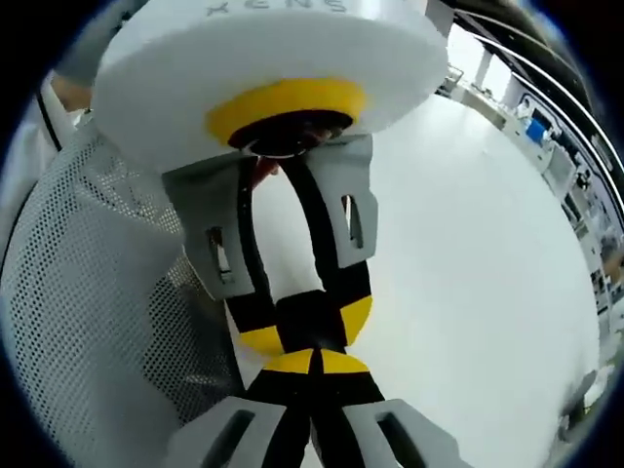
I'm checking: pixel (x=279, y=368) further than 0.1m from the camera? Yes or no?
no

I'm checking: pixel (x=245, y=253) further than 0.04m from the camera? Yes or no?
yes

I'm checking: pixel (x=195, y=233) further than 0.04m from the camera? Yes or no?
yes

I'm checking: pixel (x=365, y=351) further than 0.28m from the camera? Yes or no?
no

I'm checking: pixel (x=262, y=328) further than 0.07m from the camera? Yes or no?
yes

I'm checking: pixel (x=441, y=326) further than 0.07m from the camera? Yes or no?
yes

